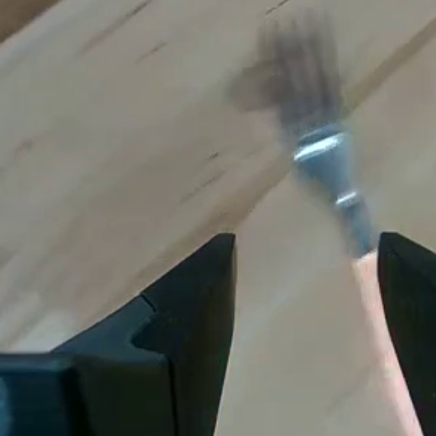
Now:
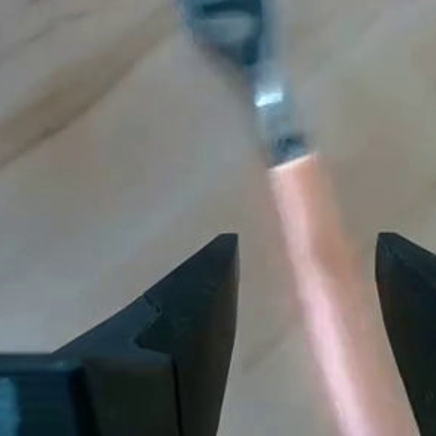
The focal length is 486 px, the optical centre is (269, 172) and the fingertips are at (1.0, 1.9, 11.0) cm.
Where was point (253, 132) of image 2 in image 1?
[342, 237]
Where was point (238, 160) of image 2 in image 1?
[332, 257]
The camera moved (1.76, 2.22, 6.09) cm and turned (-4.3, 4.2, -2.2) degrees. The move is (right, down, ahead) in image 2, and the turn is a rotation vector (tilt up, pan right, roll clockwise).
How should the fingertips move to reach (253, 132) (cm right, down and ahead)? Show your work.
Match in image 1: (342, 237)
Lens distortion: small
With the camera's turn undone = (342, 237) rotated by (4.3, -4.2, 2.2) degrees = (304, 202)
Disparity in y = 202 - 132 = 70 px
Pixels from centre = 202 - 172 = 30 px
Depth = (focal length * move down - pixels from centre * move ahead) / disparity = (486 * 2.22 - 30 * 6.09) / 70 = (1078.92 - 182.7) / 70 = 896.22 / 70 = 12.8 cm
Right of the camera = (x - centre x) * depth / focal length = (253 - 269) * 12.8 / 486 = -0.4 cm
Down from the camera = (y - centre y) * depth / focal length = (132 - 172) * 12.8 / 486 = -1.1 cm
From the fingertips = (right, down, depth) - fingertips = (-0.4, -1.1, 12.8) - (1.0, 1.9, 11.0) = (-1.4, -3.0, 1.8) cm
Between the fingers? no
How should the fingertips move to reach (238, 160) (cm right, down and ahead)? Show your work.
Match in image 1: (332, 257)
Lens distortion: small
With the camera's turn undone = (332, 257) rotated by (4.3, -4.2, 2.2) degrees = (293, 221)
Disparity in y = 221 - 160 = 61 px
Pixels from centre = 221 - 172 = 49 px
Depth = (focal length * move down - pixels from centre * move ahead) / disparity = (486 * 2.22 - 49 * 6.09) / 61 = (1078.92 - 298.41) / 61 = 780.51 / 61 = 12.8 cm
Right of the camera = (x - centre x) * depth / focal length = (238 - 269) * 12.8 / 486 = -0.8 cm
Down from the camera = (y - centre y) * depth / focal length = (160 - 172) * 12.8 / 486 = -0.3 cm
From the fingertips = (right, down, depth) - fingertips = (-0.8, -0.3, 12.8) - (1.0, 1.9, 11.0) = (-1.8, -2.2, 1.8) cm
Between the fingers? no
